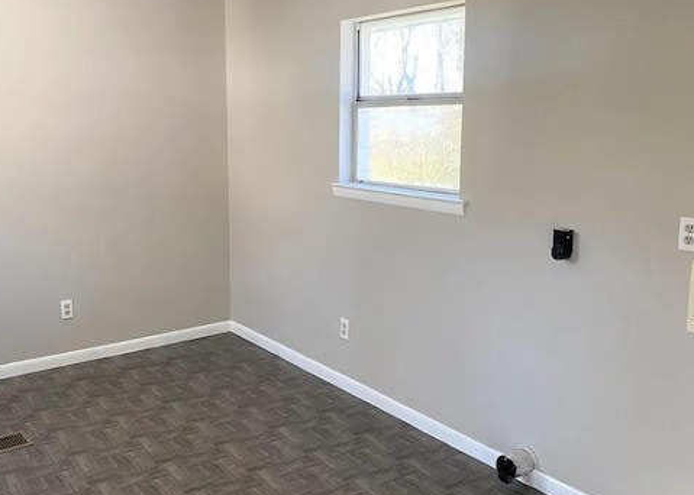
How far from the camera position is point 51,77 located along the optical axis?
3936 millimetres

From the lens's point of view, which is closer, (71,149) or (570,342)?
(570,342)

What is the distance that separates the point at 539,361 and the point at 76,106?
304cm

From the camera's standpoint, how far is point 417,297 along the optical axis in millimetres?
3451

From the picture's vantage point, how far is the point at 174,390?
13.0ft

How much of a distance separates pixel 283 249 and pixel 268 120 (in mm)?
844

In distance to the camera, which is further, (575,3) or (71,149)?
(71,149)

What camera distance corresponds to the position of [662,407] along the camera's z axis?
2515mm

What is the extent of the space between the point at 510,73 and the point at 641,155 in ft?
2.17

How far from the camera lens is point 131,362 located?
14.3 ft

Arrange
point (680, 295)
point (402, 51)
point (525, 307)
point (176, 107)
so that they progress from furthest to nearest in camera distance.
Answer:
point (176, 107)
point (402, 51)
point (525, 307)
point (680, 295)

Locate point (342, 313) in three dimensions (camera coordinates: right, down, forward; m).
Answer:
(-0.03, 0.38, 3.95)

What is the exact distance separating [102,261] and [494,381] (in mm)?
2605

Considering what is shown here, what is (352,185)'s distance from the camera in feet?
12.3

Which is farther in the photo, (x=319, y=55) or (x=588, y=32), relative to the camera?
(x=319, y=55)

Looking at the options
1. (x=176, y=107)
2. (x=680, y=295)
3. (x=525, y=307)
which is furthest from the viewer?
(x=176, y=107)

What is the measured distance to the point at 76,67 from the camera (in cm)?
402

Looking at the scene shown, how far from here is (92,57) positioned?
160 inches

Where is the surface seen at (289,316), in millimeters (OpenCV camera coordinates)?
(-379, 446, 4407)

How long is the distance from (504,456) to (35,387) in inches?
106

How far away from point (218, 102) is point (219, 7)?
0.64 metres

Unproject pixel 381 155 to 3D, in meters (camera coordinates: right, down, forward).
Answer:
(0.19, -0.51, 3.73)

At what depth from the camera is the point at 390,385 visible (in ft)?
12.1
